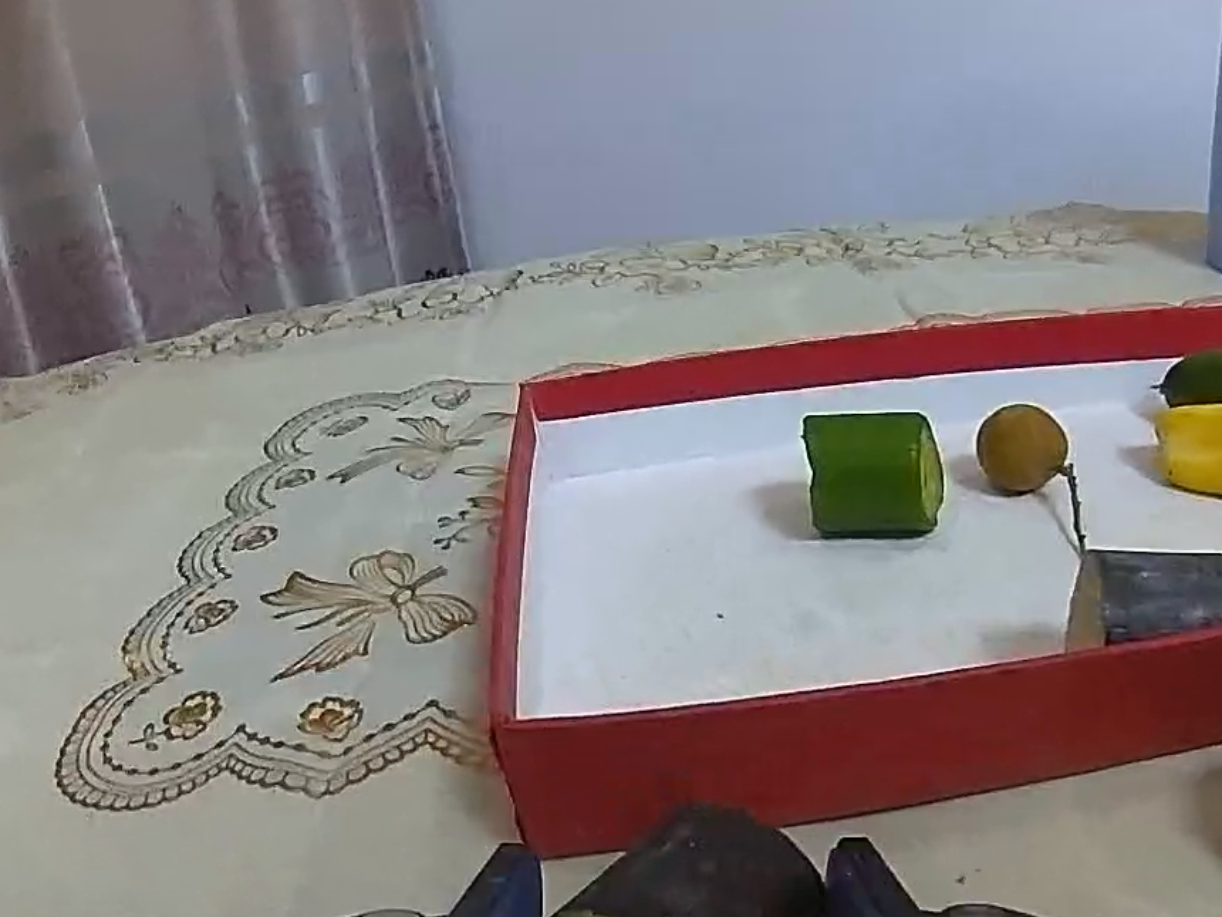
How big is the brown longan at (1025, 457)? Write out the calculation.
Physical span: about 2.7 cm
Opposite edges: (1000, 409), (1043, 489)
Span in the image = sqrt((1043 - 1000)^2 + (489 - 409)^2) = 91 px
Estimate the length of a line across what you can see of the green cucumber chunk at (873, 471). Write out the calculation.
Physical span: about 3.4 cm
Opposite edges: (872, 413), (875, 539)
Span in the image = sqrt((875 - 872)^2 + (539 - 413)^2) = 126 px
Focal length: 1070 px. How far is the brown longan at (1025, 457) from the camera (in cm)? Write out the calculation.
Depth = focal length * physical span / span in the image = 1070 * 2.7 / 91 = 31.7 cm
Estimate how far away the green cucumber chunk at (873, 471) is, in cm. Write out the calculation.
Depth = focal length * physical span / span in the image = 1070 * 3.4 / 126 = 28.9 cm
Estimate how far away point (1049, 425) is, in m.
0.298
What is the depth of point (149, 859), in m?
0.211
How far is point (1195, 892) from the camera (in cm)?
17.2
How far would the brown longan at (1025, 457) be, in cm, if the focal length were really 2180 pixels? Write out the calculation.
Depth = focal length * physical span / span in the image = 2180 * 2.7 / 91 = 64.7 cm
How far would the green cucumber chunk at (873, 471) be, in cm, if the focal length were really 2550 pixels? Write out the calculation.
Depth = focal length * physical span / span in the image = 2550 * 3.4 / 126 = 68.8 cm
